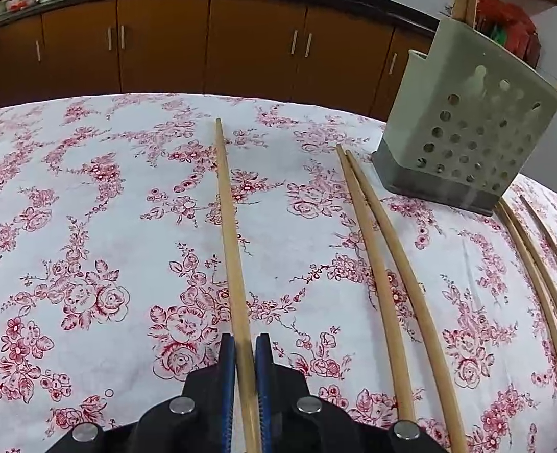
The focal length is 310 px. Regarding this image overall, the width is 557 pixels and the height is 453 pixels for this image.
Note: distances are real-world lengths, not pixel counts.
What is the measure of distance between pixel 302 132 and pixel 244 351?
20.9cm

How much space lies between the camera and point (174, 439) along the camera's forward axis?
5.6 cm

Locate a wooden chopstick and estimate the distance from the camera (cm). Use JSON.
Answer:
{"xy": [233, 251], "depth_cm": 15.8}

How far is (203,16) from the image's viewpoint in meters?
1.03

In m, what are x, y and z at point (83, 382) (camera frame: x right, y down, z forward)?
(-0.077, 0.061, 0.096)

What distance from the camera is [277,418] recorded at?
0.07m

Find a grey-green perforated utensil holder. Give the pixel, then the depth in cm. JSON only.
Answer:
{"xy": [468, 133], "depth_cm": 19.8}

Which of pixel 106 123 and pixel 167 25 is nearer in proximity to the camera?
pixel 106 123

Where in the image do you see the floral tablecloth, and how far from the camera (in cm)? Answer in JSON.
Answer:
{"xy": [41, 239], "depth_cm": 14.2}

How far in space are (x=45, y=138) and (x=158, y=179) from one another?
0.451ft

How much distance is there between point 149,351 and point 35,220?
117 millimetres

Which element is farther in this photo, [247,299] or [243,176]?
[243,176]

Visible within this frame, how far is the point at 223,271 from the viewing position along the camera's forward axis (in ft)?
0.50

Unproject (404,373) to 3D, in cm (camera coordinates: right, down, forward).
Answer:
(6.0, 6.5, 12.6)

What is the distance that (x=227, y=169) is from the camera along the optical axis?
8.23 inches

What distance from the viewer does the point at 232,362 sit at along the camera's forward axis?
0.308 feet

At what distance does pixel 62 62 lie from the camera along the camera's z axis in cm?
102.7

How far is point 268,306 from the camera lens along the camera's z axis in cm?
14.3

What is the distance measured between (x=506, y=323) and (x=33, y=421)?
0.871 ft

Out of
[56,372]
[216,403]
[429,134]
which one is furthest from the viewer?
[429,134]
